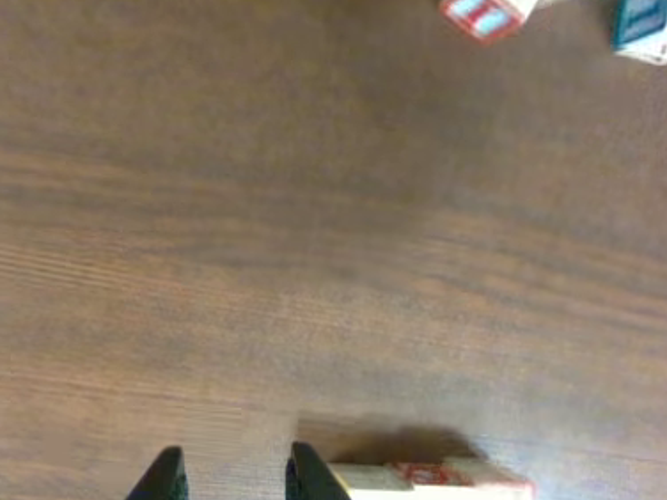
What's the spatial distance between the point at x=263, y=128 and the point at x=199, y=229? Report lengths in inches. Around 2.1 in.
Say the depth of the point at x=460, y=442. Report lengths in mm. Around 291 mm.
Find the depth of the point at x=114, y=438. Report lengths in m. Around 0.229 m.
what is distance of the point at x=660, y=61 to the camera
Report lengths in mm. Around 339 mm.
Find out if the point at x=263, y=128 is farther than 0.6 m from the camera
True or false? False.
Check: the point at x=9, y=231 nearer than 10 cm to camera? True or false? False.
